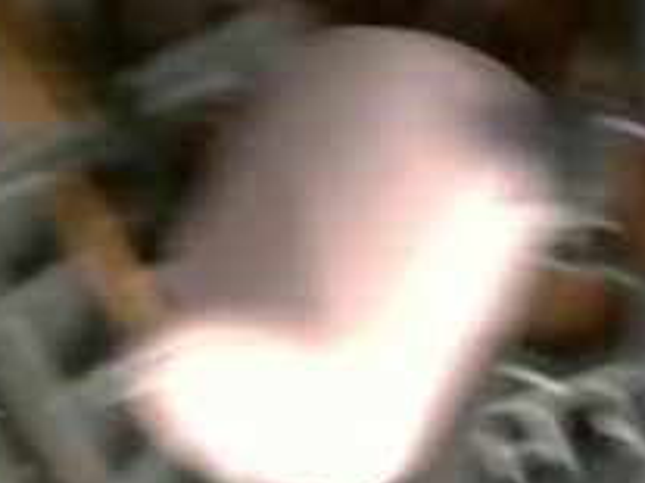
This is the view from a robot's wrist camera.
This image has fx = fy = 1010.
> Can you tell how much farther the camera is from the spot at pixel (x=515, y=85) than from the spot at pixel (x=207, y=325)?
About 2.0 inches.
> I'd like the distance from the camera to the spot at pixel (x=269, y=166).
About 8.3 inches.
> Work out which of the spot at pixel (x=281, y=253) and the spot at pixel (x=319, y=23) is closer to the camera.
The spot at pixel (x=281, y=253).
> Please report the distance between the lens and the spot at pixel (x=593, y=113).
About 9.9 inches.
